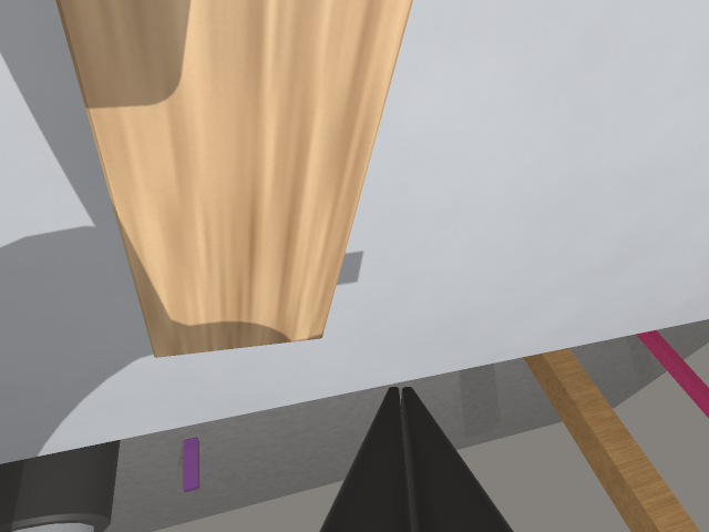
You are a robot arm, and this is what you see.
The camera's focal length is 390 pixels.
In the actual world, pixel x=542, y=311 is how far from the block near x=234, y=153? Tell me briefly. Between pixel x=542, y=311 and the block near x=234, y=153, the distance is 0.271 m.
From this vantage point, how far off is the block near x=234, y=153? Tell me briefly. Along the camera's viewing axis, the block near x=234, y=153 is 0.071 m out.
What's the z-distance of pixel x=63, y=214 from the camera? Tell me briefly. Pixel x=63, y=214 sits 0.130 m from the camera.
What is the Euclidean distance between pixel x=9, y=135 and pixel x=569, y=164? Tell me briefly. From pixel x=9, y=135 to pixel x=569, y=164 it is 0.207 m.
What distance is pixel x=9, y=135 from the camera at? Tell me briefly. Pixel x=9, y=135 lies at roughly 0.109 m from the camera.
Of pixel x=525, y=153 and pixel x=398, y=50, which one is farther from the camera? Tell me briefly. Seen from the camera, of pixel x=398, y=50 and pixel x=525, y=153 the further one is pixel x=525, y=153.
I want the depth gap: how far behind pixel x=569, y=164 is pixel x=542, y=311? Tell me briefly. The extra depth of pixel x=542, y=311 over pixel x=569, y=164 is 0.106 m.
